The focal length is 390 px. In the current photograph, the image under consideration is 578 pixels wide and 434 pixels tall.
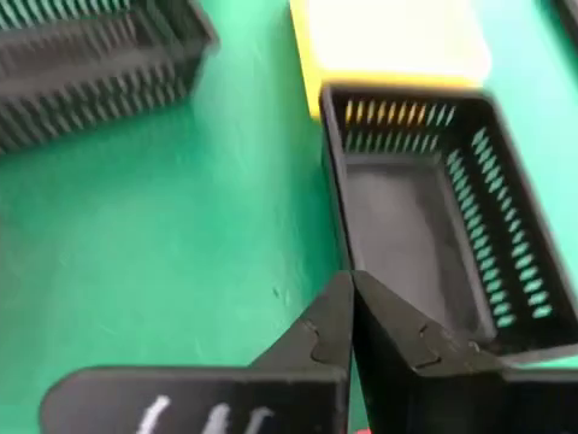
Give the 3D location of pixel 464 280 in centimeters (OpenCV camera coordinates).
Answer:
(10.5, 3.8, 22.7)

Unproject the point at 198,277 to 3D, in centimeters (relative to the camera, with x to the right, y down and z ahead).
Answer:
(-4.7, 3.2, 20.7)

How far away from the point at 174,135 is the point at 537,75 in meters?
0.310

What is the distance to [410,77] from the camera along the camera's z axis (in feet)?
0.726

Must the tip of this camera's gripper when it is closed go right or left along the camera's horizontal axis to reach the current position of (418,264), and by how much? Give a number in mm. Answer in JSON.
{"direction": "right", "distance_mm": 60}

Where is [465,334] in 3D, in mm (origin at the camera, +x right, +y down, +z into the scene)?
(98, 65, 210)

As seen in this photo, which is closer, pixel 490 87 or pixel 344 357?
pixel 344 357

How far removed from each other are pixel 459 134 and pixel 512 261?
0.088 m

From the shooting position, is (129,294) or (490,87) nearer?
(129,294)

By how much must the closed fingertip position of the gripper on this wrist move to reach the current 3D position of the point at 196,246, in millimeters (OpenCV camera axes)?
(-67, -3, 106)

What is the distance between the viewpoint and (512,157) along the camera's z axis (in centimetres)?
20.7

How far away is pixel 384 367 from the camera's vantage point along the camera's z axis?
7.1 centimetres

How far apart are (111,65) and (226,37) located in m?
0.102

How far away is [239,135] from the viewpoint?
0.248m

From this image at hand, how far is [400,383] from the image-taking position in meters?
0.063

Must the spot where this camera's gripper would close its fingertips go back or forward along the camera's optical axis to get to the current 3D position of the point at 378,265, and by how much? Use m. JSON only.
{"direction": "forward", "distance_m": 0.114}

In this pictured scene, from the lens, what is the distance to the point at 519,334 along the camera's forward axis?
19.3 centimetres

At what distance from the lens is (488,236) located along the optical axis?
0.726 ft

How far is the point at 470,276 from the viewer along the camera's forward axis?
8.95 inches

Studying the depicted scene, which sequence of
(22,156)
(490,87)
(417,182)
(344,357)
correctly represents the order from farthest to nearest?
(490,87) → (417,182) → (22,156) → (344,357)

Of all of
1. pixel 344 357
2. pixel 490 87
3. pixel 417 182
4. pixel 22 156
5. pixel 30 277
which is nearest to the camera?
pixel 344 357

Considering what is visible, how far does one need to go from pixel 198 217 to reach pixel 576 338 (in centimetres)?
19.5

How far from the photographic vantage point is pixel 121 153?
0.229 m

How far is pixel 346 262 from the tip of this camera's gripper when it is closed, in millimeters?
70

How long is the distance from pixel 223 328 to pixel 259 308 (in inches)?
0.82

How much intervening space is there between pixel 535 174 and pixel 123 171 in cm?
28.3

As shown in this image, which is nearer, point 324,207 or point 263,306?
point 263,306
